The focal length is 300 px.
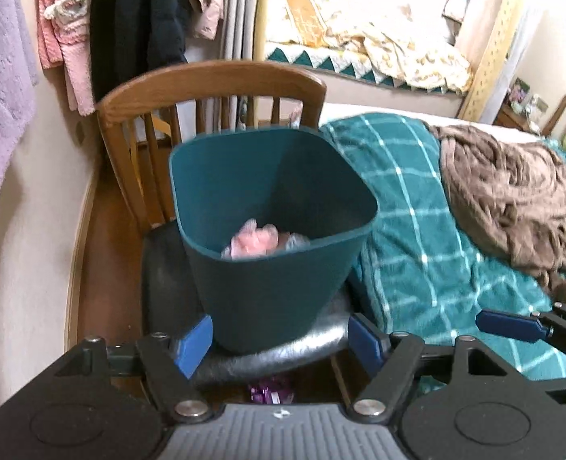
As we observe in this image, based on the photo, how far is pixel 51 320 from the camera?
27.62 inches

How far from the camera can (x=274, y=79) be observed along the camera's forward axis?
1.781 feet

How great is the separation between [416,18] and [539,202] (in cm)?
216.1

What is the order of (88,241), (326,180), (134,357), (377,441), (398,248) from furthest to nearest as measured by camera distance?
(88,241) → (398,248) → (326,180) → (134,357) → (377,441)

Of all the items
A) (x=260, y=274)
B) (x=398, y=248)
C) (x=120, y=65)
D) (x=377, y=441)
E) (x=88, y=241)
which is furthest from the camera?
(x=88, y=241)

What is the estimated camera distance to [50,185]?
0.804 metres

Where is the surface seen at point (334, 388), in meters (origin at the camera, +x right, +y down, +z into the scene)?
(0.169, 0.513, 0.884)

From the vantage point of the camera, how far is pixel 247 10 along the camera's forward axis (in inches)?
40.70

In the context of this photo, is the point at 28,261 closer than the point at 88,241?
Yes

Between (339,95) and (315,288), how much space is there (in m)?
1.583

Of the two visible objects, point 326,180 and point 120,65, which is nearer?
point 326,180

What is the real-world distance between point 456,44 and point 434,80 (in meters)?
0.669

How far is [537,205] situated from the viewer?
2.280ft

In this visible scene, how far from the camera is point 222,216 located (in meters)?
0.496

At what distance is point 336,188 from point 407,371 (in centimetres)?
35.7

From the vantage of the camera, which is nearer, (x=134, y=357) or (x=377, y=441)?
(x=377, y=441)

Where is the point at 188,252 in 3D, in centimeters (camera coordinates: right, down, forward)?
(-9.0, 2.0, 27.6)

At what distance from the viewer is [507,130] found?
1249 mm

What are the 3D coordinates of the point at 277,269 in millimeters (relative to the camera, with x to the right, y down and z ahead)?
(-5, 38, 287)

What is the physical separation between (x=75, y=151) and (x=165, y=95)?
871 millimetres

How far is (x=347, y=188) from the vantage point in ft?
1.281

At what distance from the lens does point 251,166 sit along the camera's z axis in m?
0.456

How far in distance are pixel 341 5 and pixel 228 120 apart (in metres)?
1.424
